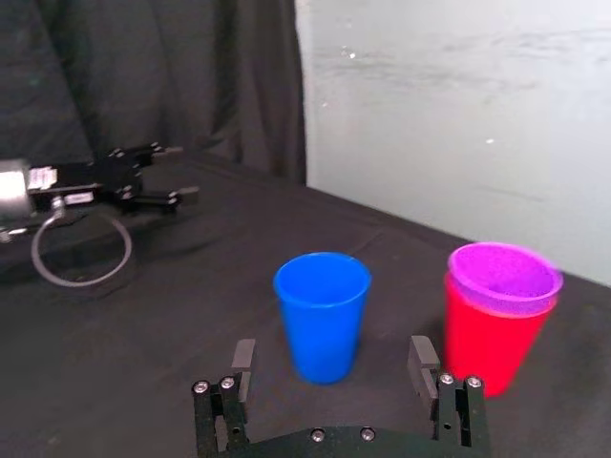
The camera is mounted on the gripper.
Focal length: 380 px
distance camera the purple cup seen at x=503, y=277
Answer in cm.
26.9 cm.
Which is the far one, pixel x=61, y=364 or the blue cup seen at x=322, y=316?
Pixel x=61, y=364.
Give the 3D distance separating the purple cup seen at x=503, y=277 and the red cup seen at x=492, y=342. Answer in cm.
5.9 cm.
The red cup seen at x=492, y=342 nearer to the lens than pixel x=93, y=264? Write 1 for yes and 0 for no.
1
